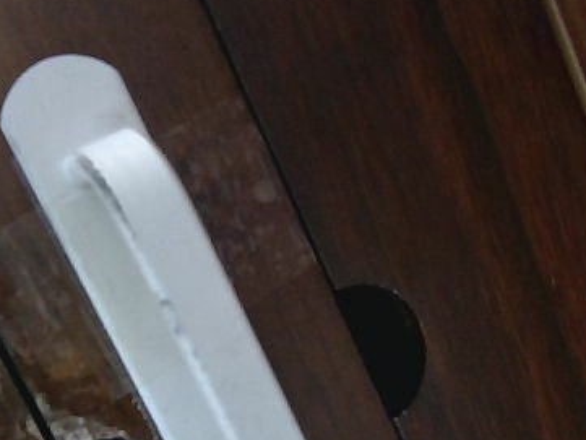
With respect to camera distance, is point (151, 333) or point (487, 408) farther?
point (487, 408)

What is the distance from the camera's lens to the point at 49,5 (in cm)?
17.3

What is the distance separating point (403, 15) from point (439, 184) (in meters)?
0.046

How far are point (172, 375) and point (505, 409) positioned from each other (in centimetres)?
10.3

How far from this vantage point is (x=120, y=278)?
0.548 ft

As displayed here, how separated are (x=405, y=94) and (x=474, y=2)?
35 mm

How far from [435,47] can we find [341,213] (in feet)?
0.176

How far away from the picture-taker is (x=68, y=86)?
0.170 m

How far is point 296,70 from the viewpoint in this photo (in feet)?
0.651

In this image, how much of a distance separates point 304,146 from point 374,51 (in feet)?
0.109

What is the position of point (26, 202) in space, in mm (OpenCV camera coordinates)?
(-60, -4, 169)

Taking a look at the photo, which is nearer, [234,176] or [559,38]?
[234,176]

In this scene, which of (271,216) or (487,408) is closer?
(271,216)

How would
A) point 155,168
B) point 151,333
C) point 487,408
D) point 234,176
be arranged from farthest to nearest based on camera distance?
1. point 487,408
2. point 234,176
3. point 151,333
4. point 155,168

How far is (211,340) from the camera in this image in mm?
148

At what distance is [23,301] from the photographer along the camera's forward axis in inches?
6.58

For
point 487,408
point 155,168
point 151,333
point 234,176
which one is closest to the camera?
point 155,168

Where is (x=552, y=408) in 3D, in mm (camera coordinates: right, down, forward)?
(76, 55, 226)

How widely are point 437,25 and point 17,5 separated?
0.364 feet

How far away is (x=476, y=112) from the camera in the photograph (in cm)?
22.0

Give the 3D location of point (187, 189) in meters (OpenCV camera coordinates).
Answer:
(-0.026, -0.007, 0.184)

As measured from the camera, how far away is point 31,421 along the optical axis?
16.6 centimetres

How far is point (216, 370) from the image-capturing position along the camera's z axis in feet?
0.488
